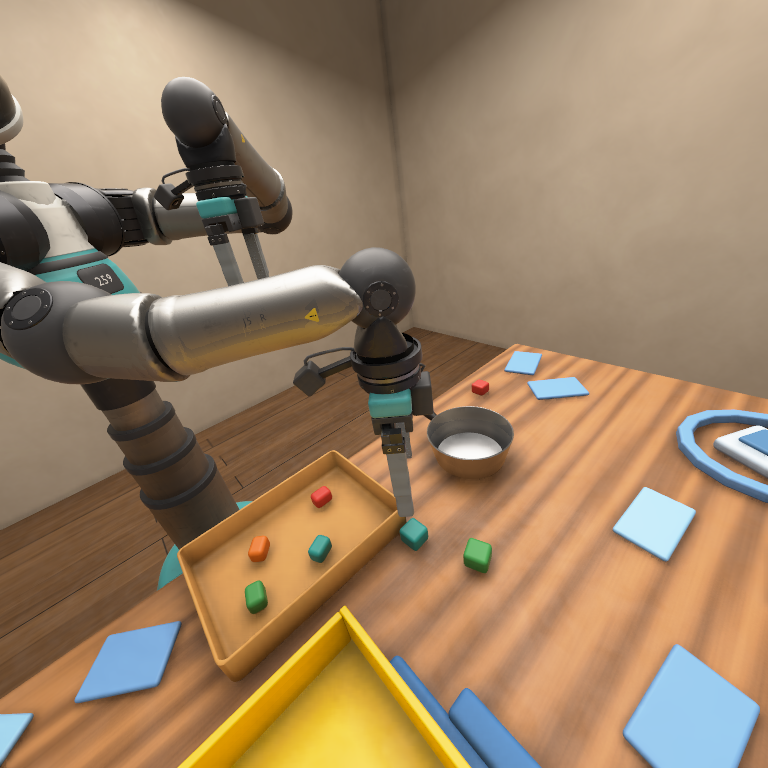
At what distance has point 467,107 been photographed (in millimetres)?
1985

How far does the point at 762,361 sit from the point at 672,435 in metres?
1.590

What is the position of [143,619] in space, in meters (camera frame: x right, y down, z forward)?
(-0.302, 0.296, 0.419)

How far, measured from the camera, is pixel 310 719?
0.298m

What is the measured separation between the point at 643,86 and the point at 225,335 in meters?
2.100

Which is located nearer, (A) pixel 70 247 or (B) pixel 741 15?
(A) pixel 70 247

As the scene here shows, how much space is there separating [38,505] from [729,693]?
2.530 metres

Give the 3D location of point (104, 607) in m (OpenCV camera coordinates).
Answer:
(-1.021, 0.817, 1.218)

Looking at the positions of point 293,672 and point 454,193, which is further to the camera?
point 454,193

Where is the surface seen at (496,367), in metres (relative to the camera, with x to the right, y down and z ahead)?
(0.280, -0.041, 0.830)

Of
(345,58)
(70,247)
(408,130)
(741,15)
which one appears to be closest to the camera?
(70,247)

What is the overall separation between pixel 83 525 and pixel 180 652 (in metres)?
1.735

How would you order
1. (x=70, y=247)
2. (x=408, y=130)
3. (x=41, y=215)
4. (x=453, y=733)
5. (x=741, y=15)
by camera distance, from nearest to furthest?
(x=453, y=733) < (x=41, y=215) < (x=70, y=247) < (x=741, y=15) < (x=408, y=130)

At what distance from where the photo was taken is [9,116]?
0.439m

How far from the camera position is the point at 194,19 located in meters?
1.565

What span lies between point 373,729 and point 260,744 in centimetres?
9.9

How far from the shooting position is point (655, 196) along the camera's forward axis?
1548 millimetres

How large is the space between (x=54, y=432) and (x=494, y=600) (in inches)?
86.11

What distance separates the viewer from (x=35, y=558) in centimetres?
145.6

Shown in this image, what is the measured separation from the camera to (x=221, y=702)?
0.336 meters

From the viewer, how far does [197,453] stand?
29.45 inches

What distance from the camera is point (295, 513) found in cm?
52.0

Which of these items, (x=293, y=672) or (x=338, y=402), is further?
(x=338, y=402)
